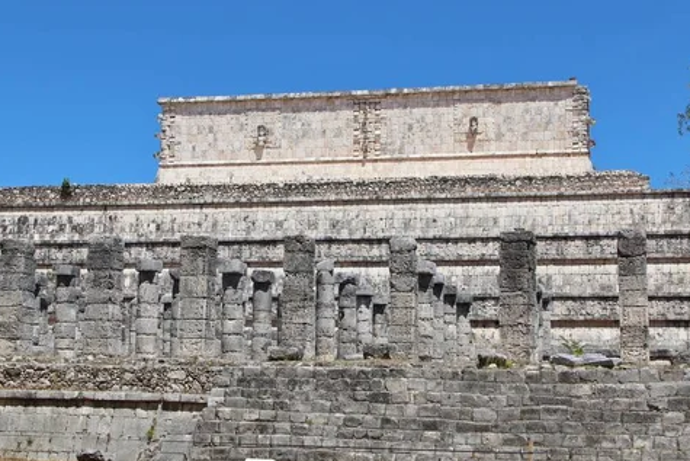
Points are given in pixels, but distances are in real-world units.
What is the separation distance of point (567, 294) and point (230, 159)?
14.9m

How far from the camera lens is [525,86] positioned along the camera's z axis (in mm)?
38248

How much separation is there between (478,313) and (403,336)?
41.0 feet

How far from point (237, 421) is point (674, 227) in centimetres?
1963

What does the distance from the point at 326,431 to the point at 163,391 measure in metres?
3.25

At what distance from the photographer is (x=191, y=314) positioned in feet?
61.6

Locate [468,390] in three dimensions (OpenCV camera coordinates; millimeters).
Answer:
(1682, 2177, 15512)

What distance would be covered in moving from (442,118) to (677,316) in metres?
12.7

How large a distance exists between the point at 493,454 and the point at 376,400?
6.41 ft

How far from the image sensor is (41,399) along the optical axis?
57.5 ft

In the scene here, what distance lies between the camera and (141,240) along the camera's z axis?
3447cm

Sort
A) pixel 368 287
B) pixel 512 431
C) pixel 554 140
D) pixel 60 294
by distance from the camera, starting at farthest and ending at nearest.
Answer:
pixel 554 140
pixel 368 287
pixel 60 294
pixel 512 431

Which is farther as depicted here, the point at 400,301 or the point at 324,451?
the point at 400,301

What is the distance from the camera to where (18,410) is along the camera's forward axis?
57.6 feet

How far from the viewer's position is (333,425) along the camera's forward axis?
15.2 meters

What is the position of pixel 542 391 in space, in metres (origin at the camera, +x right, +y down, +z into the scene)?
(2.65, 2.16, 15.24)

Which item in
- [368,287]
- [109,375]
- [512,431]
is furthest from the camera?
[368,287]

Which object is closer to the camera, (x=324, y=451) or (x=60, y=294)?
(x=324, y=451)

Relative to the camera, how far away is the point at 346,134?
39920mm

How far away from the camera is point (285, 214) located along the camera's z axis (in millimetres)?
35343

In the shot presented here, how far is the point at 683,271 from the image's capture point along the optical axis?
99.6 ft

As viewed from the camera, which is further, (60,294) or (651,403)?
(60,294)

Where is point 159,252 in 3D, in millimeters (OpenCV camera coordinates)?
(-5573, 653, 34276)
